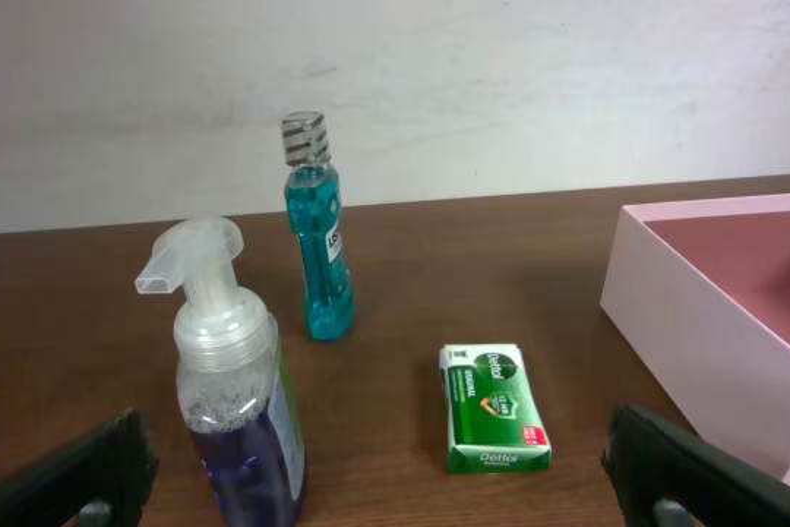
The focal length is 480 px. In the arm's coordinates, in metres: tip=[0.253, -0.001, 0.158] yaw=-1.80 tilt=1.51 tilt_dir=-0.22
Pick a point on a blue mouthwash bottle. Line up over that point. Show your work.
Blue mouthwash bottle: pixel (322, 234)
Going straight down, the gripper lands: below the image
Gap right in the image ≈ -0.051 m
Gap up in the image ≈ 0.243 m
Image right, in the arm's axes = (cos(yaw), sin(yaw)) = (cos(-1.80), sin(-1.80)) = (-0.227, -0.974)
Image up, in the arm's axes = (-sin(yaw), cos(yaw)) = (0.974, -0.227)
Move = gap right * image right + gap up * image up = -0.051 * (-0.227, -0.974) + 0.243 * (0.974, -0.227) = (0.248, -0.005) m
Goal = tip + move = (0.253, -0.001) + (0.248, -0.005) = (0.501, -0.006) m
Distance to move = sqrt(0.248^2 + (-0.005)^2) = 0.248 m
Lined up already (within 0.02 m)? 0.248 >= 0.02, so no
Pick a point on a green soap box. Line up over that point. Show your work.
Green soap box: pixel (493, 407)
Going straight down, the gripper lands: below the image
Gap right in the image ≈ 0.056 m
Gap up in the image ≈ 0.135 m
Image right, in the arm's axes = (cos(yaw), sin(yaw)) = (cos(-1.80), sin(-1.80)) = (-0.227, -0.974)
Image up, in the arm's axes = (-sin(yaw), cos(yaw)) = (0.974, -0.227)
Move = gap right * image right + gap up * image up = 0.056 * (-0.227, -0.974) + 0.135 * (0.974, -0.227) = (0.119, -0.085) m
Goal = tip + move = (0.253, -0.001) + (0.119, -0.085) = (0.372, -0.086) m
Distance to move = sqrt(0.119^2 + (-0.085)^2) = 0.146 m
Lined up already (within 0.02 m)? 0.146 >= 0.02, so no
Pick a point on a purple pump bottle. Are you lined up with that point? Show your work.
Purple pump bottle: pixel (230, 395)
Going straight down, the gripper lands: below the image
Gap right in the image ≈ -0.065 m
Gap up in the image ≈ 0.073 m
Image right, in the arm's axes = (cos(yaw), sin(yaw)) = (cos(-1.80), sin(-1.80)) = (-0.227, -0.974)
Image up, in the arm's axes = (-sin(yaw), cos(yaw)) = (0.974, -0.227)
Move = gap right * image right + gap up * image up = -0.065 * (-0.227, -0.974) + 0.073 * (0.974, -0.227) = (0.086, 0.047) m
Goal = tip + move = (0.253, -0.001) + (0.086, 0.047) = (0.339, 0.046) m
Distance to move = sqrt(0.086^2 + 0.047^2) = 0.098 m
Lined up (within 0.02 m)? 0.098 >= 0.02, so no
